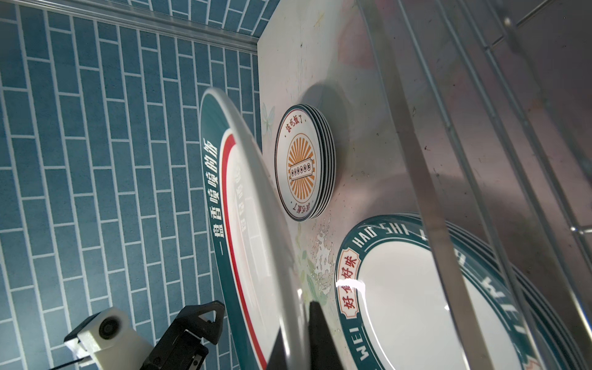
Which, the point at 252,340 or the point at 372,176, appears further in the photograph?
the point at 372,176

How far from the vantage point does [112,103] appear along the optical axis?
517mm

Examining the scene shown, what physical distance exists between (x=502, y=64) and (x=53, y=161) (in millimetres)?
784

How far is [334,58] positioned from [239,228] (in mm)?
268

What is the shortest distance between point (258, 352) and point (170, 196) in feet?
1.815

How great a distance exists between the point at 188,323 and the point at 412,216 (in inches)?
11.01

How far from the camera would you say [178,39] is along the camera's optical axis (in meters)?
0.570

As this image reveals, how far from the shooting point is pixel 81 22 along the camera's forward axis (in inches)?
18.96

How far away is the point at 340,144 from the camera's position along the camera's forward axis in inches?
12.19

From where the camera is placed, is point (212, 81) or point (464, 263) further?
point (212, 81)

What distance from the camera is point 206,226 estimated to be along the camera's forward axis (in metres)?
0.641

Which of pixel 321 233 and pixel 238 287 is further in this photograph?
pixel 321 233

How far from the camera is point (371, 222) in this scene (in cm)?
20.9

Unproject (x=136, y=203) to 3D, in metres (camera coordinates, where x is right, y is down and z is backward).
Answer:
(-0.440, 0.024, -0.556)

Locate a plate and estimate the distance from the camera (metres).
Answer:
(246, 224), 0.170 metres

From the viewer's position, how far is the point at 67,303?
1.666 ft

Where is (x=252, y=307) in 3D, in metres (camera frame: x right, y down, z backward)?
(-0.042, 0.091, -0.179)

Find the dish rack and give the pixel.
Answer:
[426,198]

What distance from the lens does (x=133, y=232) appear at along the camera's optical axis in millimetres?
558
